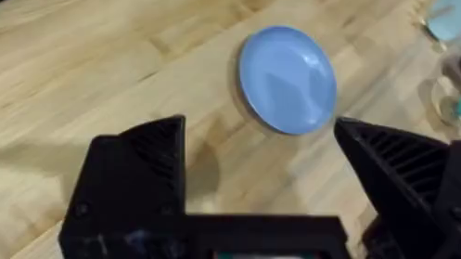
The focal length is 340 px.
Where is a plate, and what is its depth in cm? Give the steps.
Location: (288, 83)
Edges: (262, 29), (312, 130)
Size in the image = sqrt((312 - 262)^2 + (130 - 29)^2) = 113 px
Real size: about 17.6 cm
Distance from the camera = focal length * real size / size in the image = 340 * 17.6 / 113 = 53.0 cm
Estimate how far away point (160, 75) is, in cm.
47.5
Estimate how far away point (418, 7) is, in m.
0.720
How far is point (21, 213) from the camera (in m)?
0.376
